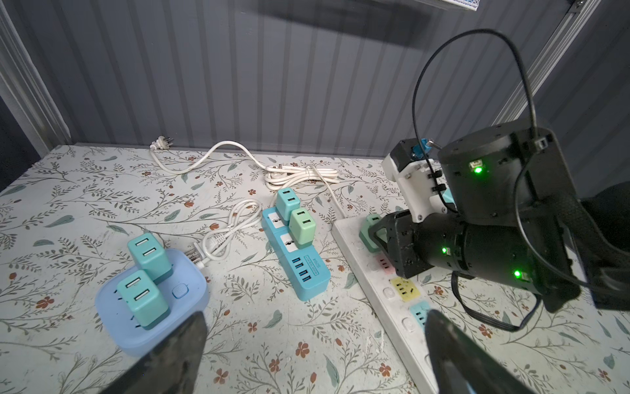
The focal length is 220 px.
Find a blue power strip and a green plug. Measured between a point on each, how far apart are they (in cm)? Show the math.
Blue power strip: at (307, 271), depth ~ 32.0 cm
Green plug: at (303, 225), depth ~ 32.2 cm
Gap in the image plane ~ 6.3 cm
Depth gap = 32.2 - 32.0 = 0.2 cm
Total distance = sqrt(gap in the image plane**2 + depth gap**2) = sqrt(6.3**2 + 0.2**2) = 6.3 cm
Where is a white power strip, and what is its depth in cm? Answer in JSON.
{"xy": [405, 333], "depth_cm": 28.0}
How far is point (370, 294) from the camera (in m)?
0.328
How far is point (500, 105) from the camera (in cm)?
70.1
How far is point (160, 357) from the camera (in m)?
0.068
